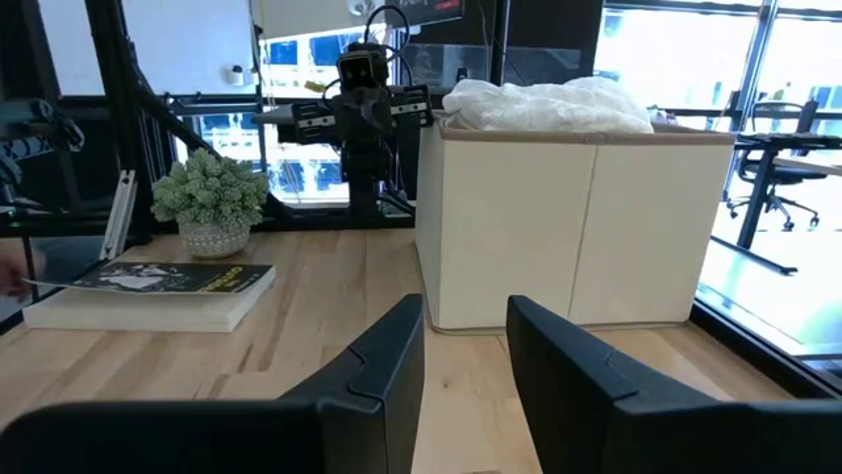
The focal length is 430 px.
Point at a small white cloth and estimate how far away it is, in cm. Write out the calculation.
Pixel: (583, 105)
Edge pixels: (444, 104), (640, 104)
Size in pixels = 640 - 444 = 196 px
True size ~ 21.0 cm
Depth = focal length * true size / size in pixels = 430 * 21.0 / 196 = 46.1 cm
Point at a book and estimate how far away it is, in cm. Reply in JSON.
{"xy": [150, 278], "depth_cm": 51.2}
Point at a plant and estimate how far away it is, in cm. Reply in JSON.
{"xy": [212, 191], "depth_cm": 57.5}
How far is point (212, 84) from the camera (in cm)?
328.8
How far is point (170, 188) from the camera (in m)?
0.575
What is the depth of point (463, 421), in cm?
32.9
